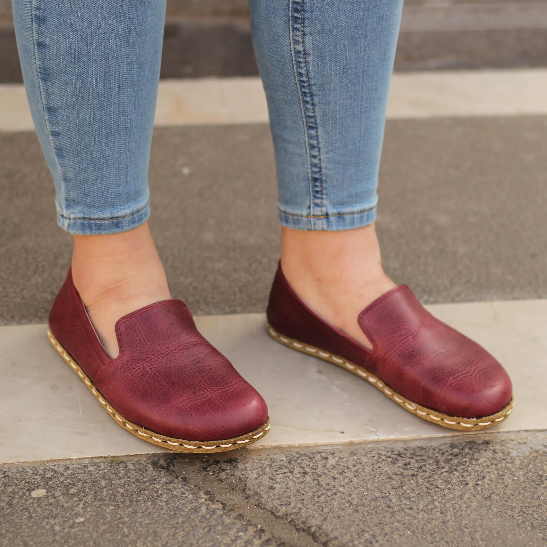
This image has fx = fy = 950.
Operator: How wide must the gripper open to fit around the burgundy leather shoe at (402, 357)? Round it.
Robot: 8 cm
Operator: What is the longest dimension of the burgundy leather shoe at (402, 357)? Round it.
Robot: 23 cm
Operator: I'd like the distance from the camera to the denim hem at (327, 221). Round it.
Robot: 84 cm
